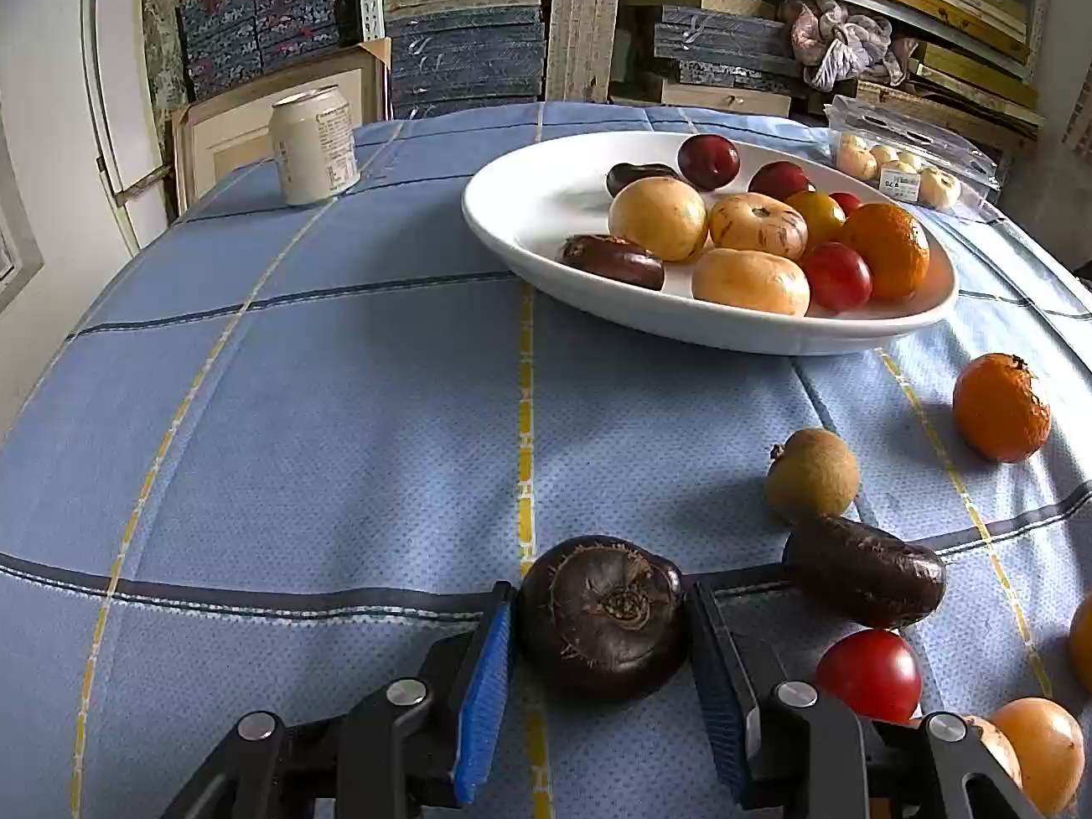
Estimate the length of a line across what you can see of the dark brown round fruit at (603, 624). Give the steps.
True size: about 3.7 cm
Edge pixels: (603, 536), (603, 702)
Apparent size = 702 - 536 = 166 px
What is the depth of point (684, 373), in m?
0.19
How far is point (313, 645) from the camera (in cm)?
11.7
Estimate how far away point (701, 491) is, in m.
0.15
